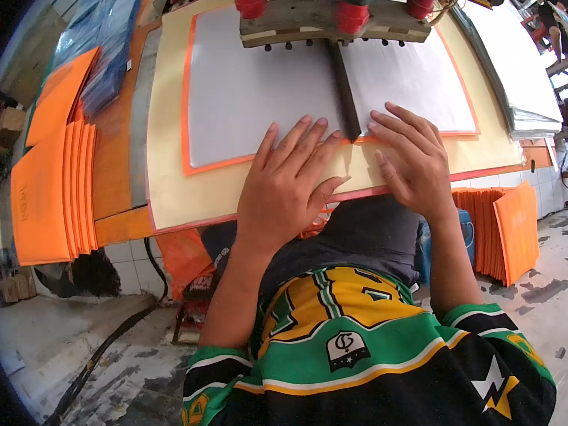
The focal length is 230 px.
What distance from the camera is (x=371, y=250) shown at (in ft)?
1.533

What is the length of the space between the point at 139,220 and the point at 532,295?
3.576ft

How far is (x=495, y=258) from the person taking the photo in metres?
0.603

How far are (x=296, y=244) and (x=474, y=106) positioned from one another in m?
0.488

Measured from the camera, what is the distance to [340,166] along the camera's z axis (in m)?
0.299

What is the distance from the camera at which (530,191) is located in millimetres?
489

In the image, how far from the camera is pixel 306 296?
361mm

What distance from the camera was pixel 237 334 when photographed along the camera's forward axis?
32.0cm

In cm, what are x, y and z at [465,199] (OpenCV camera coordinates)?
(78.7, -5.9, 78.4)

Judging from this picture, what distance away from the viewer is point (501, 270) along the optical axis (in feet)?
1.821

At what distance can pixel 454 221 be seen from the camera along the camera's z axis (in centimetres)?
27.3

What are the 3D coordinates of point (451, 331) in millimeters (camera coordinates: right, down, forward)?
(202, 153, 203)

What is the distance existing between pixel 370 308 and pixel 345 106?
0.956ft

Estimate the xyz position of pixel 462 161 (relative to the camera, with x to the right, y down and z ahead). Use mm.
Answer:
(286, -85, 286)

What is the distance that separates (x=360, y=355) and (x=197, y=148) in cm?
33.6

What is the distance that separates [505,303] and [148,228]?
0.965 m

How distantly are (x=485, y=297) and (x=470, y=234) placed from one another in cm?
25.4

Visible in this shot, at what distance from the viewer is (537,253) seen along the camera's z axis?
19.76 inches
